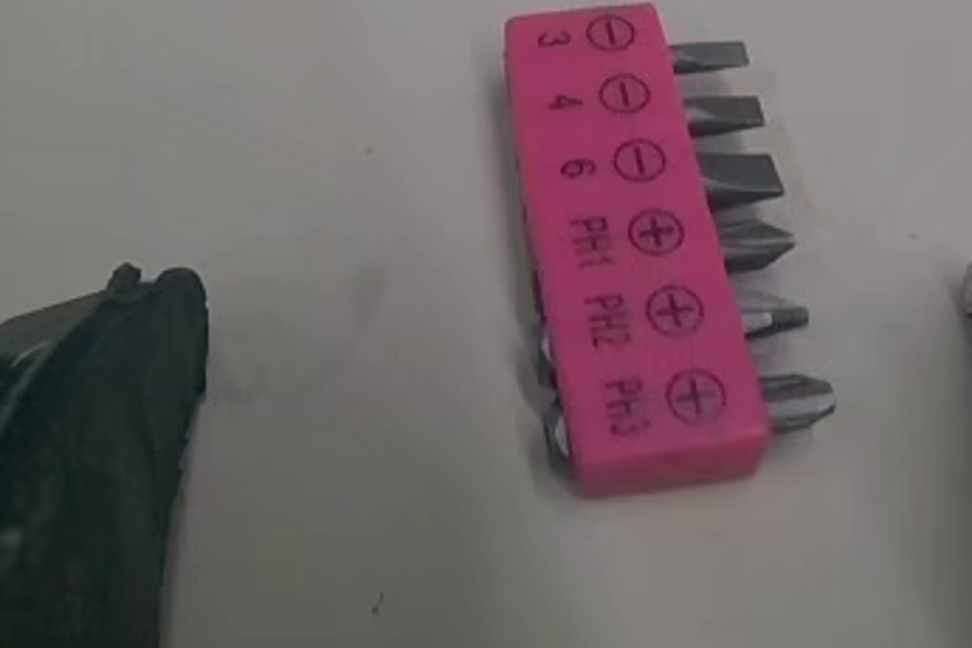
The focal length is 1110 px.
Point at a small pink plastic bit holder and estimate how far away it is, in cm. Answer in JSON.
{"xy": [624, 249], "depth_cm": 9.4}
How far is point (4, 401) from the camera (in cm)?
6.4
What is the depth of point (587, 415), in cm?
8.7
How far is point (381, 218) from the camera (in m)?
0.108
